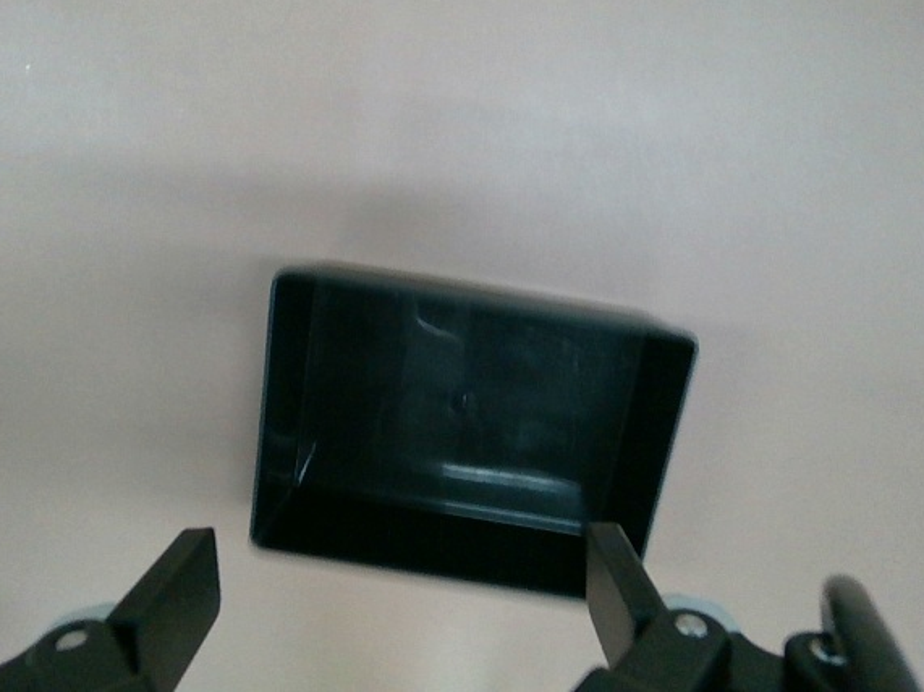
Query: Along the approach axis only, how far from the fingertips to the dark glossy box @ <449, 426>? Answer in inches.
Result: Estimated 16 inches.
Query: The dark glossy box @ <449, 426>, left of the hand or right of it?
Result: Should be right.
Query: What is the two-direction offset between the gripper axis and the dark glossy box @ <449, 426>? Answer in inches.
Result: Shift 1 inch right and 4 inches down.
